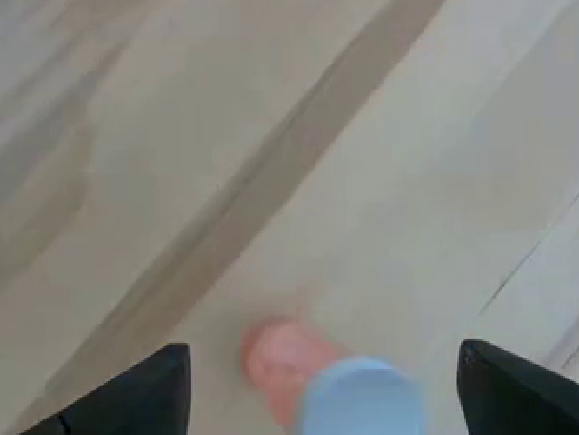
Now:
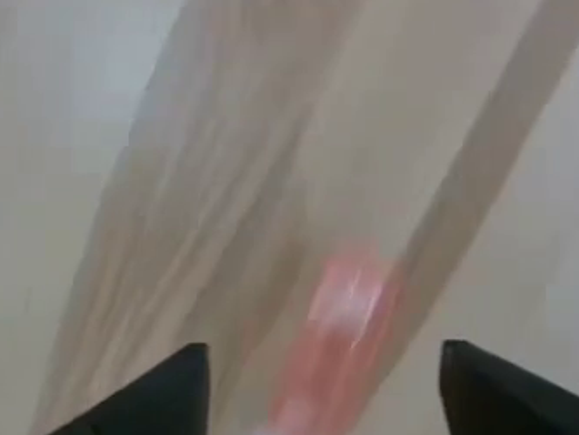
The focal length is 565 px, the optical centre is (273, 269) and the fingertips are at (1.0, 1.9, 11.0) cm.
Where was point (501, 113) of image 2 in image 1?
[313, 114]
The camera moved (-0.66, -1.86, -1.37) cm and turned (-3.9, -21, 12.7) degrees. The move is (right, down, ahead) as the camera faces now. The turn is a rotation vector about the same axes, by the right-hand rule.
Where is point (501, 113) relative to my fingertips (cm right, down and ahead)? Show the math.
In image 1: (313, 114)
Lens distortion: small
Without the rotation = (313, 114) rotated by (3.9, 21, -12.7) degrees = (493, 26)
Shift in y = 26 − 113 = -87 px
Pixels from centre = 26 − 269 = -243 px
Depth = (focal length × move down − pixels from centre × move ahead) ÷ shift = (565 × (-1.86) − (-243) × (-1.37)) ÷ (-87) = (-1050.9 − 332.91) ÷ (-87) = -1383.81 ÷ (-87) = 15.9 cm
Right of the camera = (x − centre x) × depth ÷ focal length = (501 − 273) × 15.9 ÷ 565 = 6.4 cm
Down from the camera = (y − centre y) × depth ÷ focal length = (113 − 269) × 15.9 ÷ 565 = -4.4 cm
Offset = (right, down, depth) − fingertips = (6.4, -4.4, 15.9) − (1.0, 1.9, 11.0) = (5.4, -6.3, 4.9) cm
Between the fingers? no
